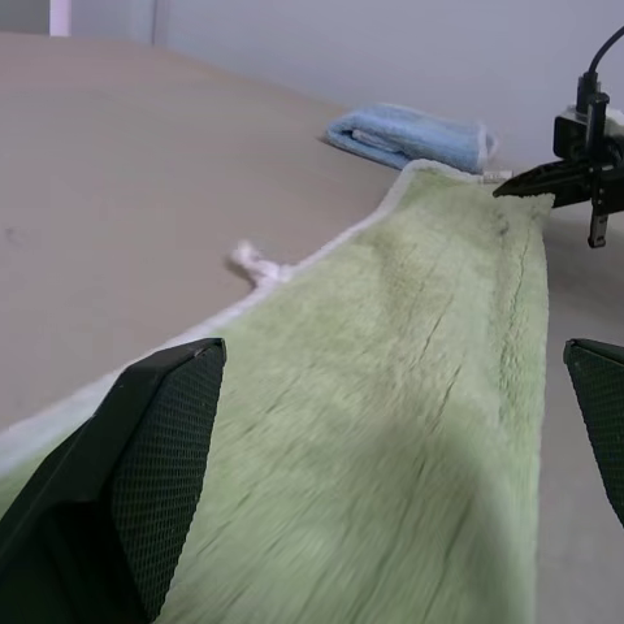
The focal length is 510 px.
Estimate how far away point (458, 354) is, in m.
0.195
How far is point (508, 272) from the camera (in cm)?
29.1
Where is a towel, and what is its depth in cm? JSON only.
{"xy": [391, 135], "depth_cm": 47.4}
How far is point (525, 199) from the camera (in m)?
0.398
